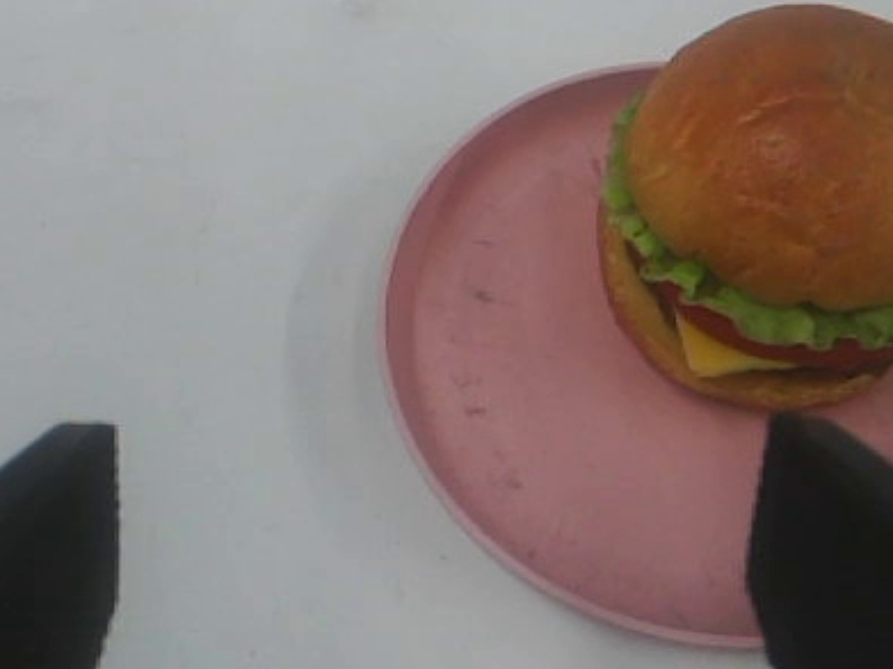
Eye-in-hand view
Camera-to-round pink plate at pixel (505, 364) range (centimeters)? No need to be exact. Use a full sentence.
The distance from the camera to the round pink plate at pixel (505, 364) is 38 cm.
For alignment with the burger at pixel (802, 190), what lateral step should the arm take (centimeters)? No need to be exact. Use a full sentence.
Measured left/right from the fingertips, the burger at pixel (802, 190) sits 10 cm to the right.
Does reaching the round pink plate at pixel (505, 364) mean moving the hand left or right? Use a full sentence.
The side of the gripper that the round pink plate at pixel (505, 364) is on is the right.
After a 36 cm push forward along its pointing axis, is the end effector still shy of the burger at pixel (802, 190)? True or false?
false
